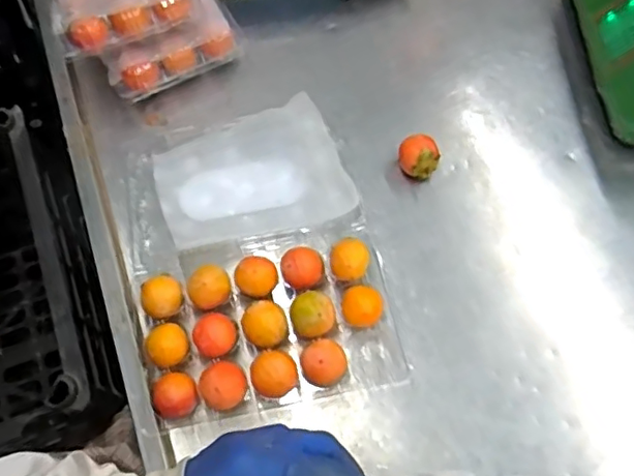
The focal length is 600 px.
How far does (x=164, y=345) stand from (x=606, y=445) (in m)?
0.388

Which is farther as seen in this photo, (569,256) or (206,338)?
(569,256)

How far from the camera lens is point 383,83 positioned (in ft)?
2.259

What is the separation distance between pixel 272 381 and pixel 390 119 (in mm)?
320

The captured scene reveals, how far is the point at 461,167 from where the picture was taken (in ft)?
2.075

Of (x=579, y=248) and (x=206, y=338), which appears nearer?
(x=206, y=338)

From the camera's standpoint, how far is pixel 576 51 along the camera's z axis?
2.285ft

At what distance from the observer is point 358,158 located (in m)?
0.636

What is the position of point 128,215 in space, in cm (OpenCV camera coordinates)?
(-19.0, -2.2, 60.1)

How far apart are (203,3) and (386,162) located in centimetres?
25.8

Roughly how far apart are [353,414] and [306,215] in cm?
19.4

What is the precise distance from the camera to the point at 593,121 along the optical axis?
0.653m

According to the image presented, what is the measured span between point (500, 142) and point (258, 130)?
0.254m

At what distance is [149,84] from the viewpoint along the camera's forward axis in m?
0.645

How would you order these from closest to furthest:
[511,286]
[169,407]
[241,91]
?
[169,407] < [511,286] < [241,91]

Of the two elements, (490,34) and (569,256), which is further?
(490,34)

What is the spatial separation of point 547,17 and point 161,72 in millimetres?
456

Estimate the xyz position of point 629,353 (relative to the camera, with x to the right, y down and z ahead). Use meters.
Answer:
(0.282, 0.104, 0.556)

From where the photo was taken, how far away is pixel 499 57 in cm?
70.3

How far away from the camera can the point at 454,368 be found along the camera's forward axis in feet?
1.826

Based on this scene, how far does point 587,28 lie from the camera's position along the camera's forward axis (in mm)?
678

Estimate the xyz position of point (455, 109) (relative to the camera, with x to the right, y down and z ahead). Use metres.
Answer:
(0.151, -0.140, 0.663)

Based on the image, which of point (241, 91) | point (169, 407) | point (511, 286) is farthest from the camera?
point (241, 91)
